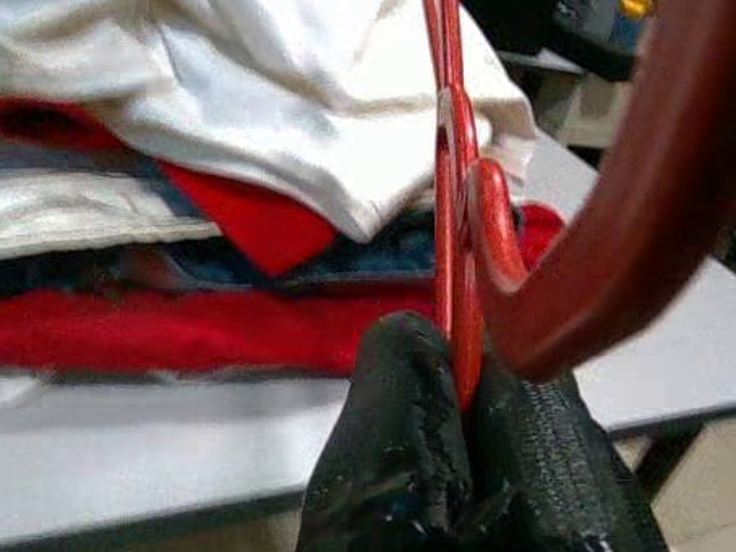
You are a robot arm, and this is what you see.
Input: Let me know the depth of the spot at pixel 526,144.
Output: about 42.2 centimetres
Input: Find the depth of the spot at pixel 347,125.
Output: about 31.0 centimetres
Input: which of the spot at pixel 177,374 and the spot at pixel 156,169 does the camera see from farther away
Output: the spot at pixel 156,169
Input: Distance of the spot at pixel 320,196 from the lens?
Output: about 29.7 centimetres
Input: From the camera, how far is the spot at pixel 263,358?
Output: about 28.3 centimetres
